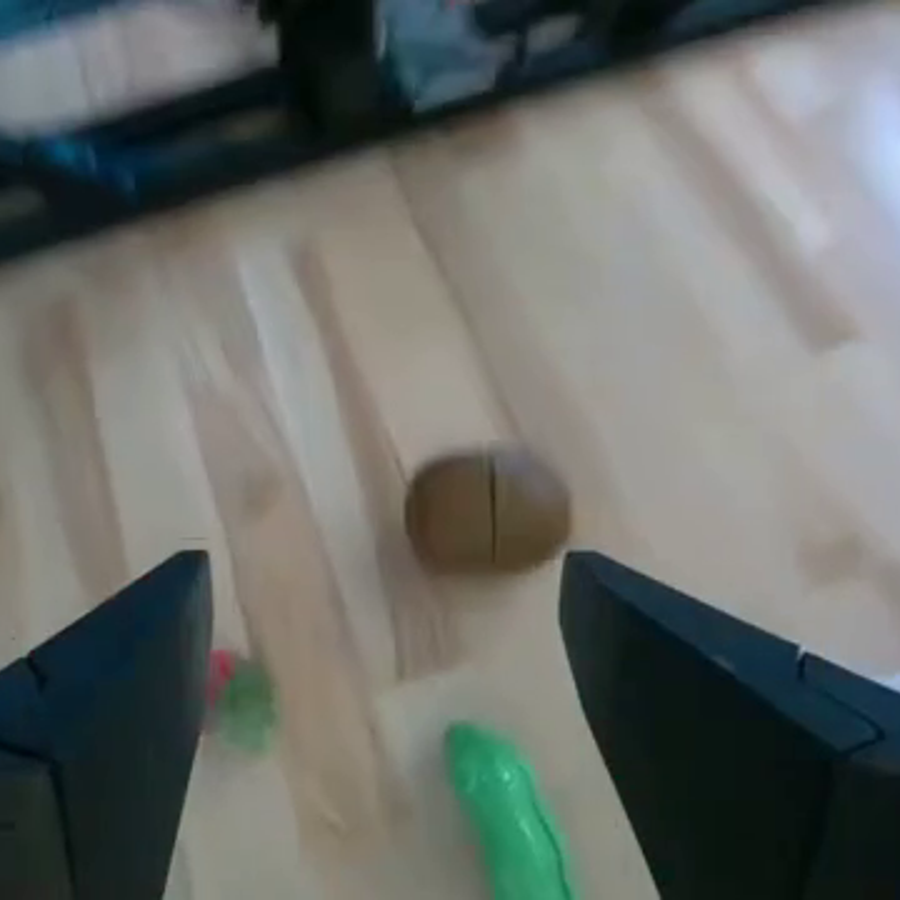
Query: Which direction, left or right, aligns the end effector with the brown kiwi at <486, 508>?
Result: right
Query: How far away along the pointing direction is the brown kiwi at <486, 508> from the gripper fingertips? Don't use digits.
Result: nineteen centimetres
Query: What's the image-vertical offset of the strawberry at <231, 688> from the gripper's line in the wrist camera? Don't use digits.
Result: down: fifteen centimetres
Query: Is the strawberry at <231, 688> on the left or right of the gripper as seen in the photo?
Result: left
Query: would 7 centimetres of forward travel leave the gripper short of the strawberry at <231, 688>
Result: yes
